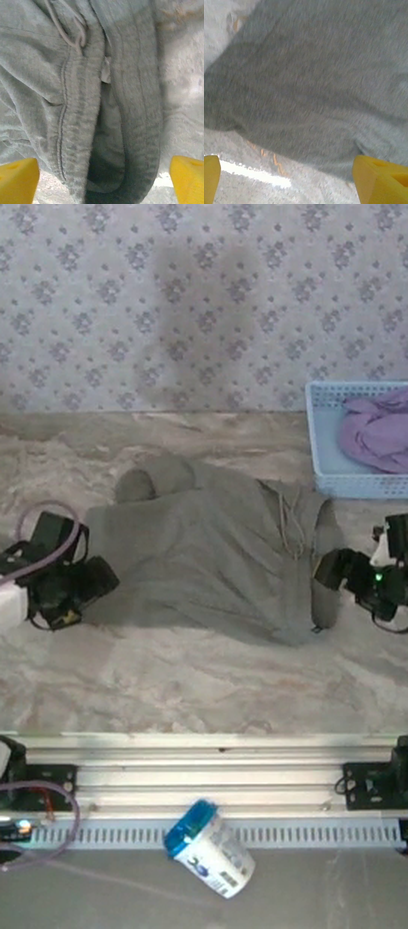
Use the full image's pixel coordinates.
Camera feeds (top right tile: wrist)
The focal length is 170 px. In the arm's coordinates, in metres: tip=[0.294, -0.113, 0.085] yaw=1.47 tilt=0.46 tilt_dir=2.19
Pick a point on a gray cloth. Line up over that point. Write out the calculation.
Gray cloth: at (315, 84)
Where the gripper would land: (260, 129)
Offset right in the image ≈ 0.057 m
Offset up in the image ≈ 0.041 m
Image right, in the arm's axes = (cos(yaw), sin(yaw)) = (cos(1.47), sin(1.47)) = (0.101, 0.995)
Image up, in the arm's axes = (-sin(yaw), cos(yaw)) = (-0.995, 0.101)
Move = offset right × image right + offset up × image up = 0.057 × (0.101, 0.995) + 0.041 × (-0.995, 0.101) = (-0.035, 0.061) m
Target = tip + move = (0.294, -0.113) + (-0.035, 0.061) = (0.259, -0.052) m
Length of the move = √((-0.035)² + 0.061²) = 0.070 m
Lined up before moving (within 0.02 m)? 0.070 ≥ 0.02, so no
